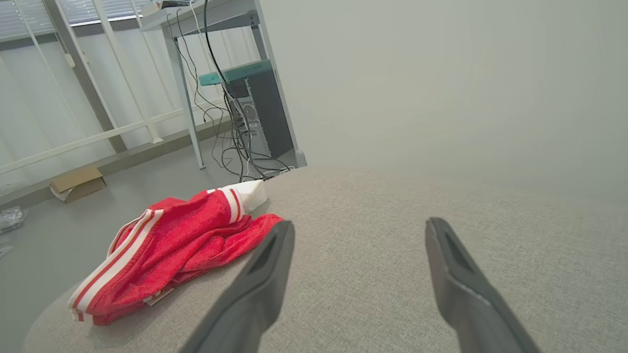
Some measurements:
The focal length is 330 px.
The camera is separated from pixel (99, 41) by 214.1 centimeters.
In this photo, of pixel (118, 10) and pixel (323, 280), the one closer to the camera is pixel (323, 280).
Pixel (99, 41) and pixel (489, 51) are 230.9 centimeters apart.
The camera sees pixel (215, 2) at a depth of 118.6 centimeters.
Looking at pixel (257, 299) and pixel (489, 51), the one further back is pixel (489, 51).
